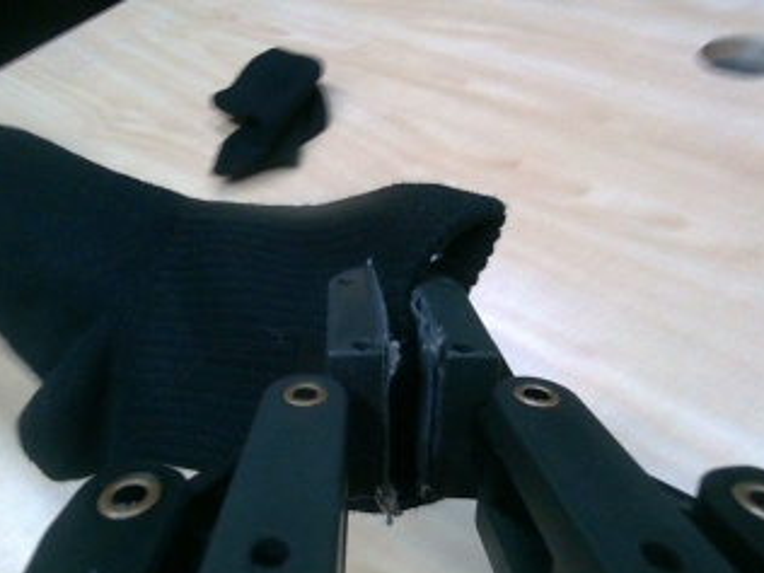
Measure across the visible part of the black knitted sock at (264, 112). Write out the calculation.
Real size ~ 6.4 cm
Edge pixels: (231, 114), (325, 111)
Apparent size = sqrt((325 - 231)**2 + (114 - 111)**2) = 94 px
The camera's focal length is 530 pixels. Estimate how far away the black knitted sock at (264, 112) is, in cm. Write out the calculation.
Depth = focal length * real size / apparent size = 530 * 6.4 / 94 = 36.1 cm
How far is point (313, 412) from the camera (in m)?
0.07
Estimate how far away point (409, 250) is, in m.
0.11
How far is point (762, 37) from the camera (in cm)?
35.1
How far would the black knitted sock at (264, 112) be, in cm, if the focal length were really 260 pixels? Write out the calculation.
Depth = focal length * real size / apparent size = 260 * 6.4 / 94 = 17.7 cm
